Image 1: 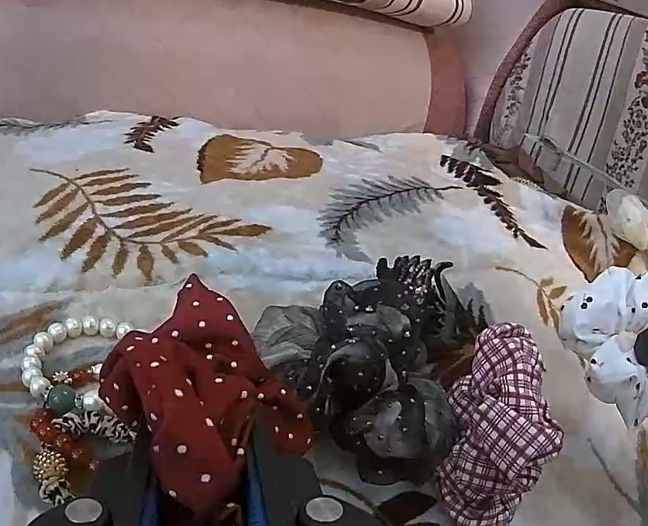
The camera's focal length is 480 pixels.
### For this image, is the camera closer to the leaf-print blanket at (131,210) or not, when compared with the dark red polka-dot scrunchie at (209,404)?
no

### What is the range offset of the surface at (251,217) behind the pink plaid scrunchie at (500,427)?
7.7 inches

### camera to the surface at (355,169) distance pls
19.6 inches

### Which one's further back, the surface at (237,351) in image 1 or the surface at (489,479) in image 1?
the surface at (489,479) in image 1

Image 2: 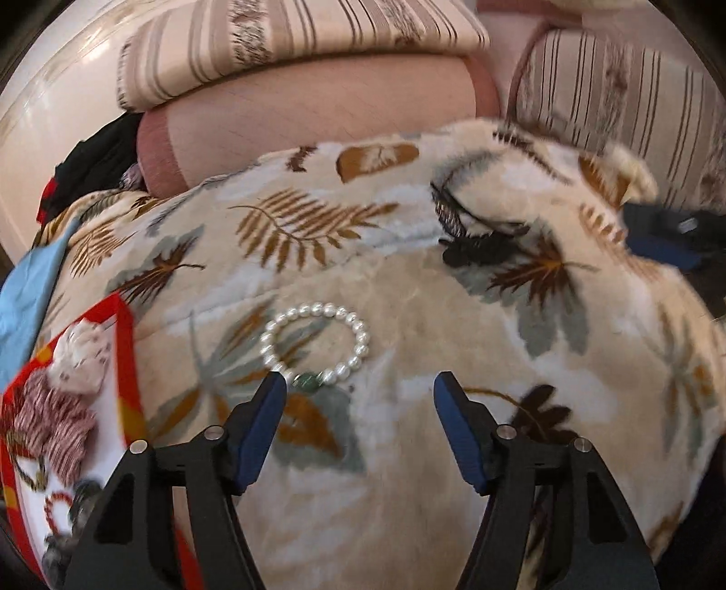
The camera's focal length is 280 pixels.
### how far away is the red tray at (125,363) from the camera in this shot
5.8 inches

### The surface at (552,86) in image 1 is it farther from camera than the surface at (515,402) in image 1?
yes

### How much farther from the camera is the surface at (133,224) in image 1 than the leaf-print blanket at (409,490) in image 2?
7.2 inches

